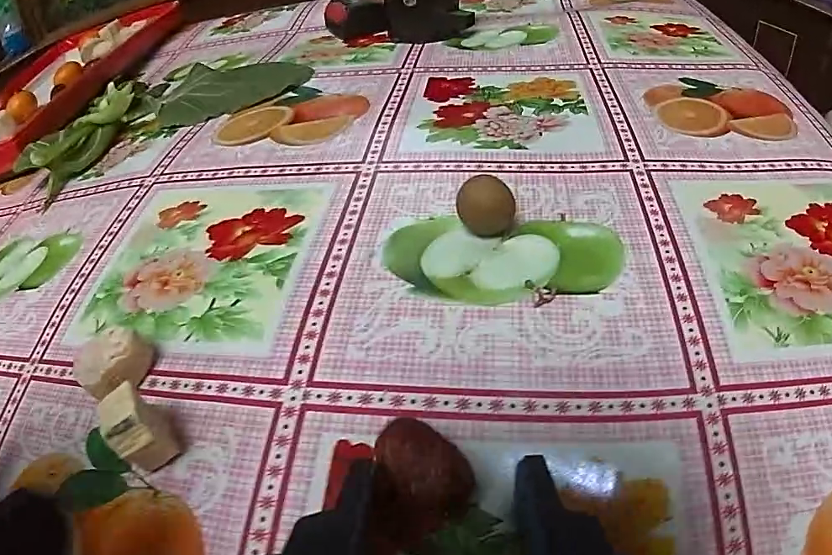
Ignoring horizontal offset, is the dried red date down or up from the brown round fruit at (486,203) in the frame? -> down
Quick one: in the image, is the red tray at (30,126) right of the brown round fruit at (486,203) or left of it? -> left
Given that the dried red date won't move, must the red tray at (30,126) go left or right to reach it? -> right
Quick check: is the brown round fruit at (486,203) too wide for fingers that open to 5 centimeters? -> no
